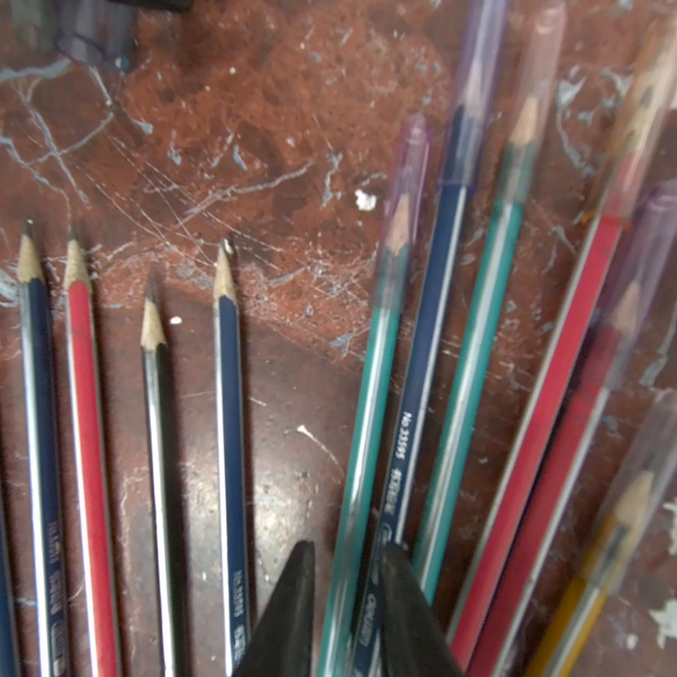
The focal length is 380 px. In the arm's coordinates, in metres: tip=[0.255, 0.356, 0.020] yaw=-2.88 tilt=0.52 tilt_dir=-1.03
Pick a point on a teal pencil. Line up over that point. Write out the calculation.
Teal pencil: pixel (402, 207)
Spot straight below the gripper: (349, 547)
Offset right in the image ≈ 0.014 m
Offset up in the image ≈ 0.084 m
Image right, in the arm's axes = (cos(yaw), sin(yaw)) = (cos(-2.88), sin(-2.88)) = (-0.966, -0.259)
Image up, in the arm's axes = (-sin(yaw), cos(yaw)) = (0.259, -0.966)
Move = offset right × image right + offset up × image up = 0.014 × (-0.966, -0.259) + 0.084 × (0.259, -0.966) = (0.008, -0.085) m
New position = tip + move = (0.255, 0.356) + (0.008, -0.085) = (0.263, 0.271) m
Length of the move = √(0.008² + (-0.085)²) = 0.085 m
Lined up before the move (within 0.02 m)? 0.085 ≥ 0.02, so no
